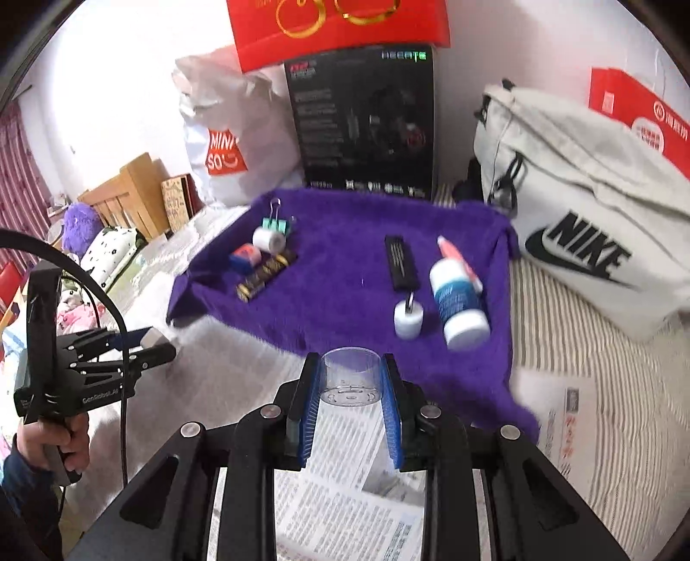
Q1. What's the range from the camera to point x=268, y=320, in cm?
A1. It's 20 centimeters away.

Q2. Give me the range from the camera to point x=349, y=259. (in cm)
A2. Maybe 29 centimeters.

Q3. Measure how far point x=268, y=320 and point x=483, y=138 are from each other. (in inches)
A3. It's about 13 inches.

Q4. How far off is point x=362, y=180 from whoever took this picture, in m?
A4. Around 0.38 meters.

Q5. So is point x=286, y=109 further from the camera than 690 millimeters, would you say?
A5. No

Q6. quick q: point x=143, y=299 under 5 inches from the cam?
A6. No

